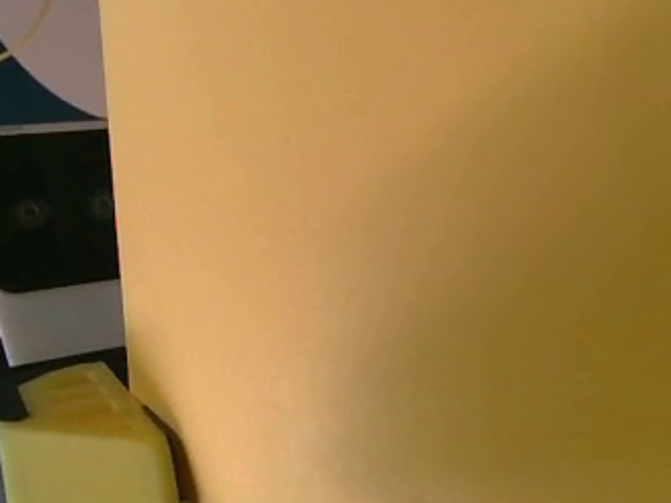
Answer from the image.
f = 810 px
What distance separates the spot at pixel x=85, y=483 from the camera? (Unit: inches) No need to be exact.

6 inches.

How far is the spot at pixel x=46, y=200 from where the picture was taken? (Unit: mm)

213 millimetres.

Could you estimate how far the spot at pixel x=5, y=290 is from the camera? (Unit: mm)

212 millimetres.

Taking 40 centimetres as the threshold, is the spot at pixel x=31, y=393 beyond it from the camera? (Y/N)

N.

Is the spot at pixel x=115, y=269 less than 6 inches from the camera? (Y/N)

N.

